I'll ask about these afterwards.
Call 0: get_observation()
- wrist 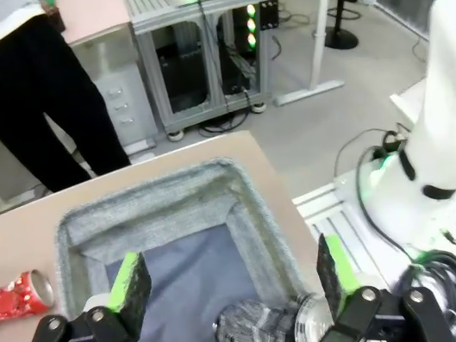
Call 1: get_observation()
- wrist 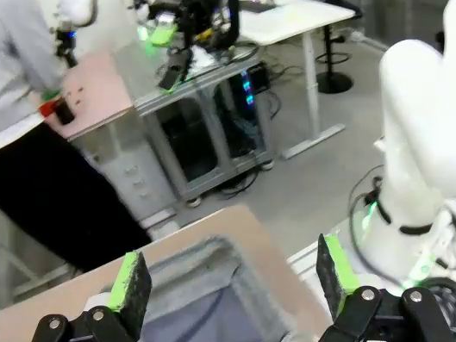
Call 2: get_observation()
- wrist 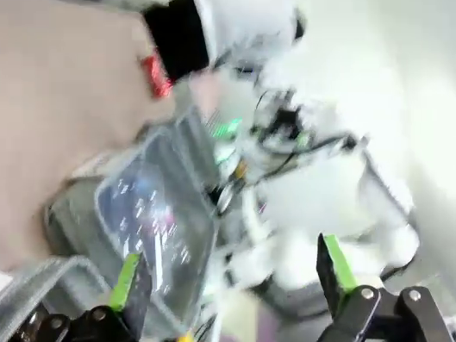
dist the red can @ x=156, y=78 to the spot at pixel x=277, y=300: 3.2 metres
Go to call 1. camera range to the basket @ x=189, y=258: 0.4 metres
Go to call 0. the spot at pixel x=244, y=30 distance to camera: 1.8 metres
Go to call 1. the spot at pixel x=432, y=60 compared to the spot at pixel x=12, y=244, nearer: The spot at pixel x=432, y=60
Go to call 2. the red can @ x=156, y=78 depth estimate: 0.8 metres
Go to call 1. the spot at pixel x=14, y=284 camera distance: 1.6 metres
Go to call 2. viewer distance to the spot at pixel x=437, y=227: 3.0 metres
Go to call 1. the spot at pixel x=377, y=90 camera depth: 2.3 metres
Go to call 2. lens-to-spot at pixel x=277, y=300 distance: 3.3 metres
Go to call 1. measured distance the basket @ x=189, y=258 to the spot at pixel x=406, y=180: 0.3 metres
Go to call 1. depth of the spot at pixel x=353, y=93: 2.3 metres
